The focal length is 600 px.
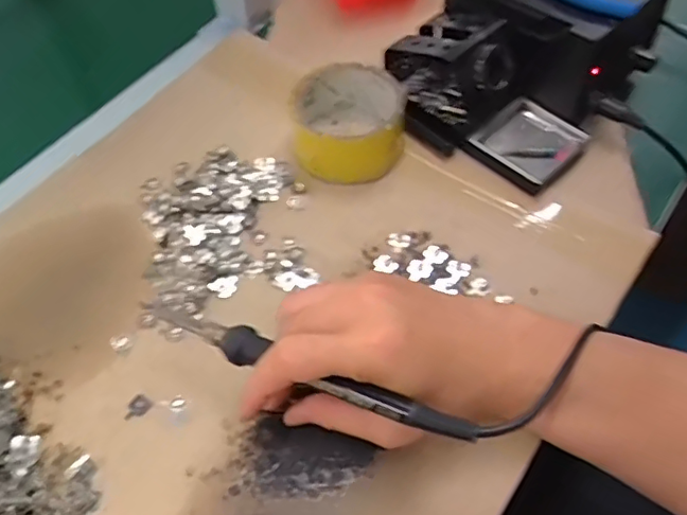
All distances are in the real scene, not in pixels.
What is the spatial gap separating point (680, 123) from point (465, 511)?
0.473 metres

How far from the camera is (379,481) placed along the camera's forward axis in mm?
347

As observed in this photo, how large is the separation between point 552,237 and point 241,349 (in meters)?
0.242

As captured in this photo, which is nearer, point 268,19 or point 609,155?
point 609,155

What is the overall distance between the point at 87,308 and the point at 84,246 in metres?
0.054

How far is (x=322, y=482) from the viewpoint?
1.135ft

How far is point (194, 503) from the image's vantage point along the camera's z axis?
340 millimetres

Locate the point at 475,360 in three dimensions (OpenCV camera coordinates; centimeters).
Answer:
(7.1, 5.6, 32.3)

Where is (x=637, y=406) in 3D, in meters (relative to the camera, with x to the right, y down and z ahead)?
(0.160, 0.081, 0.325)

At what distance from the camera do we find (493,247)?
42.8cm

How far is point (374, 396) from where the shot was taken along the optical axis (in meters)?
0.301

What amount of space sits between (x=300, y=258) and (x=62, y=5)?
667 millimetres

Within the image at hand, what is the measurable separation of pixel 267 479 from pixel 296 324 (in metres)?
0.094

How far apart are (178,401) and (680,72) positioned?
1.624 ft

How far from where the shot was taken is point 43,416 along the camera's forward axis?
37.2cm

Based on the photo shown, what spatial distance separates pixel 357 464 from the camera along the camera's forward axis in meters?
0.352

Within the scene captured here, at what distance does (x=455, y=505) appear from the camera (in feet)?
1.103

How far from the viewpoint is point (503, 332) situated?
335 mm

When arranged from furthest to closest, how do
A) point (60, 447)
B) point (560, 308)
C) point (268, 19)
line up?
point (268, 19), point (560, 308), point (60, 447)

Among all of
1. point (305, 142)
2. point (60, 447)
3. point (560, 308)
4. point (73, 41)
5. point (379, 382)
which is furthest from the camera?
point (73, 41)

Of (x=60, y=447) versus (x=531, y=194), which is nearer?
(x=60, y=447)

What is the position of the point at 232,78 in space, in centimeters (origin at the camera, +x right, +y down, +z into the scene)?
(-10.1, -16.4, 54.8)
